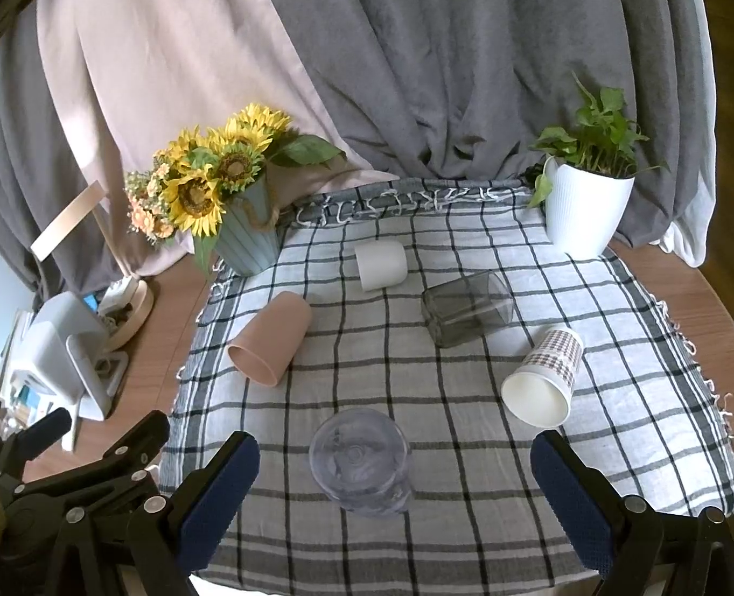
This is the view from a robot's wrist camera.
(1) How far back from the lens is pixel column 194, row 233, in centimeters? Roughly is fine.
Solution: 40
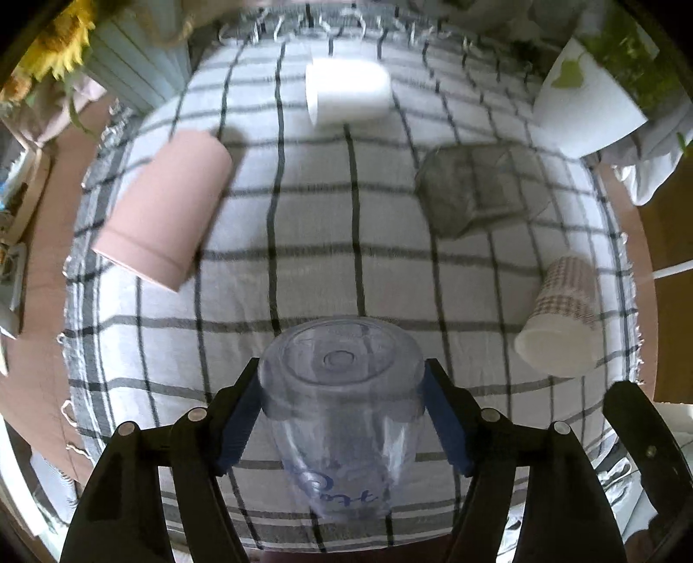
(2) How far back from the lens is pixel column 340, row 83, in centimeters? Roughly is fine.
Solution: 15
